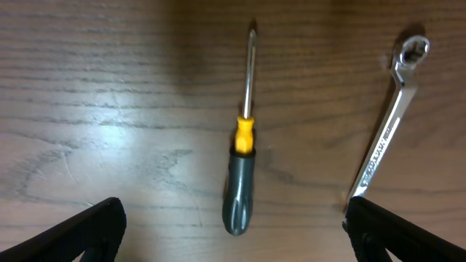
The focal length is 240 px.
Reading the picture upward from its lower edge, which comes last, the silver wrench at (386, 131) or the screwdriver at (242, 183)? the silver wrench
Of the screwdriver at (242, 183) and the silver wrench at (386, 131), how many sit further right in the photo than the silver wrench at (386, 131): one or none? none
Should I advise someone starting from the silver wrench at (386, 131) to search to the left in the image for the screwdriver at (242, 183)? yes
